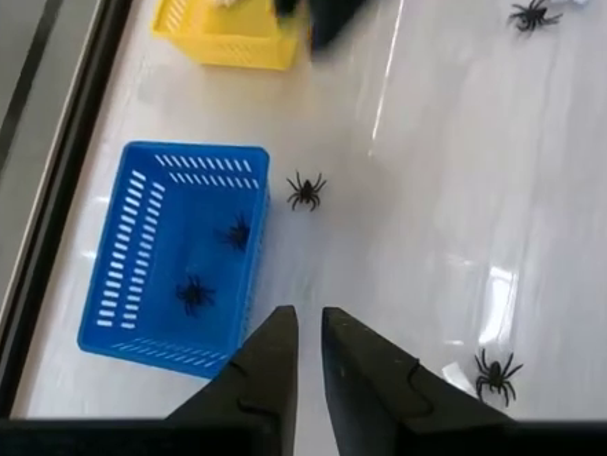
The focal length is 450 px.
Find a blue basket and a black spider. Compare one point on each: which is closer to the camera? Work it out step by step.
Blue basket: pixel (187, 186), depth: about 36.3 cm
Black spider: pixel (533, 18), depth: about 32.5 cm
Compare the depths: 32.5 < 36.3
Answer: black spider
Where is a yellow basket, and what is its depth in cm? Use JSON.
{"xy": [260, 48], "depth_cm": 33.2}
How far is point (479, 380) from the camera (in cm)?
28.5
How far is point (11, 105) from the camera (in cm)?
163.8
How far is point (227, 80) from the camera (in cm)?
38.6
